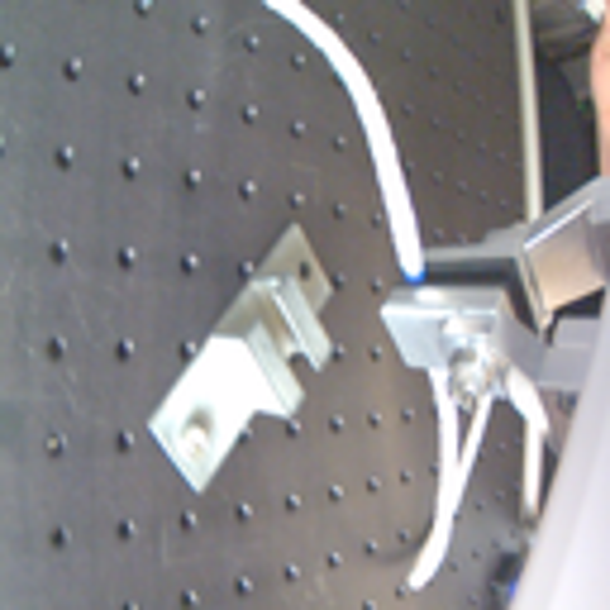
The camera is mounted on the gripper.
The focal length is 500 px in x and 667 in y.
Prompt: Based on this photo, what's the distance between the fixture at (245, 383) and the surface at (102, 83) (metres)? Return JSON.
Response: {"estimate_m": 0.100}

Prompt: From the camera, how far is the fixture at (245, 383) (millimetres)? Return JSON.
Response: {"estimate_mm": 189}

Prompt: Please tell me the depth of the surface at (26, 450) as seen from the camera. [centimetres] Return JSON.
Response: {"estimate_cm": 14.7}

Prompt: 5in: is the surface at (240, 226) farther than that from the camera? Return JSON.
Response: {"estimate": true}

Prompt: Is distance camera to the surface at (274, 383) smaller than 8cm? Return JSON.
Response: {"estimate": false}

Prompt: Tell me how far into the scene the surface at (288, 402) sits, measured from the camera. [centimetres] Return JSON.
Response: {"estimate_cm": 17.7}

